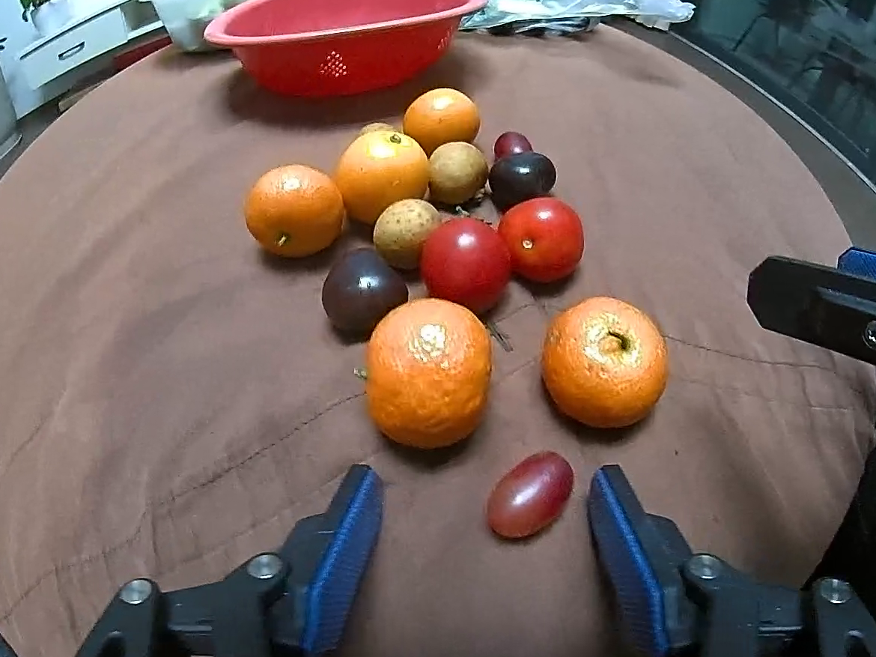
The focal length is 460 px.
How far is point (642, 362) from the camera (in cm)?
12.5
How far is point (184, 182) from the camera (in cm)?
19.4
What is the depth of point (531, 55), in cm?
31.8
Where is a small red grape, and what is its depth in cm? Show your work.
Position in the image: (529, 494)
Edge pixels: (494, 533), (567, 460)
Size in pixels = sqrt((567 - 494)**2 + (533 - 460)**2) = 103 px
Actual size ~ 2.8 cm
Depth = focal length * actual size / size in pixels = 460 * 2.8 / 103 = 12.5 cm
